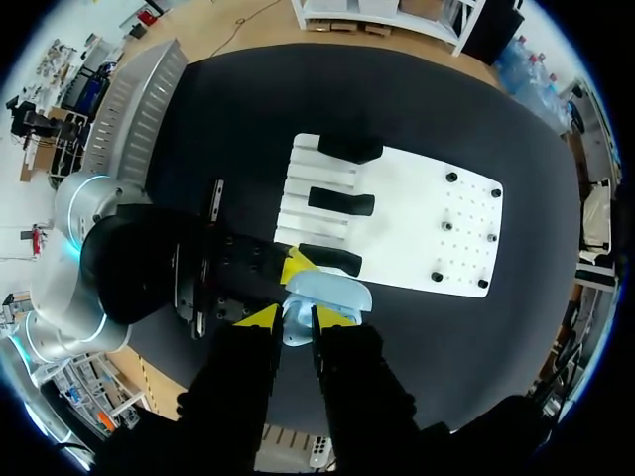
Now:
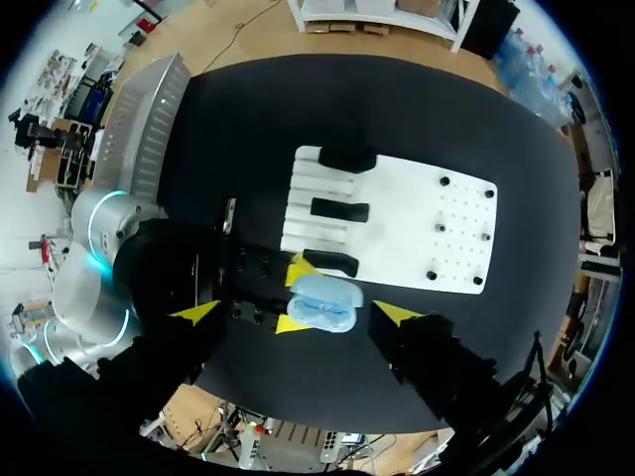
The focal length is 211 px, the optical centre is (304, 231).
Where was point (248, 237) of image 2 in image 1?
[238, 228]
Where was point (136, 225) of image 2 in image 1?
[114, 209]
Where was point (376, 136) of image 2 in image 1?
[379, 127]
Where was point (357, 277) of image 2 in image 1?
[359, 276]
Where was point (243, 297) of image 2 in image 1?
[229, 296]
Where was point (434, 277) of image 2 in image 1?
[439, 278]
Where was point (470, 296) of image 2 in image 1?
[475, 299]
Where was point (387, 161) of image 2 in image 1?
[391, 152]
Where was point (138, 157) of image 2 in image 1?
[127, 142]
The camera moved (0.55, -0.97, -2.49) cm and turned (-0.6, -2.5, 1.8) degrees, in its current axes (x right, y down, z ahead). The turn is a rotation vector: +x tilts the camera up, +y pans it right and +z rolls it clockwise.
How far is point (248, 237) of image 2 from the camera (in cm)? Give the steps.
Same point in image 1: (238, 228)
Lens distortion: small
Without the rotation = (238, 228) rotated by (0.6, 2.5, -1.8) degrees = (248, 228)
Shift in y = 228 - 237 = -9 px, too small to triangulate
Depth ≈ 28.5 cm
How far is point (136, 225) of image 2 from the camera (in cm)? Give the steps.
Same point in image 1: (114, 209)
Lens distortion: too large to triangulate
Depth ≈ 15.6 cm
